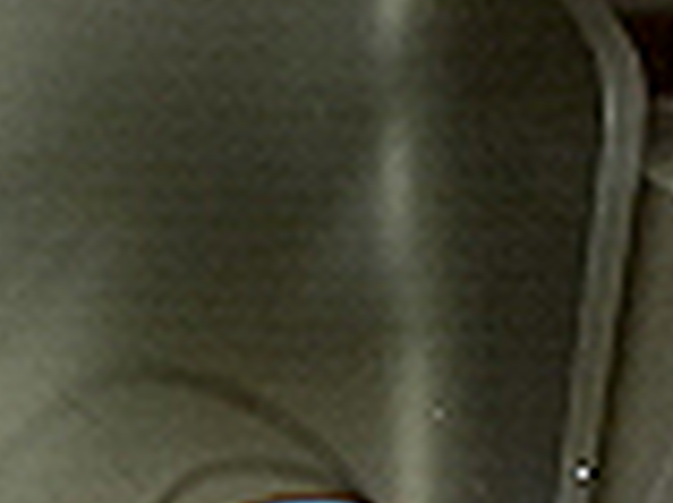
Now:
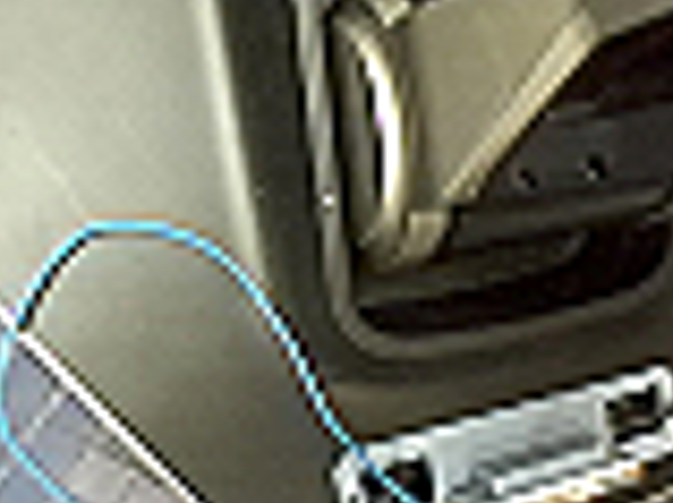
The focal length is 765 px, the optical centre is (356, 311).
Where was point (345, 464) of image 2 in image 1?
out of view
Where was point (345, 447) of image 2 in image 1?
out of view
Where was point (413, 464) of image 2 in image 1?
out of view
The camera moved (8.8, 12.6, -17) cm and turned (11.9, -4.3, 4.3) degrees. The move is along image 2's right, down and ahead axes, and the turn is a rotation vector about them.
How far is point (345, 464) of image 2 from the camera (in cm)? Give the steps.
Match in image 1: out of view, so can't triangulate
Depth ≈ 39.6 cm
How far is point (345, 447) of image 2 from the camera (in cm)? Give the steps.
Match in image 1: out of view, so can't triangulate
Depth ≈ 39.7 cm
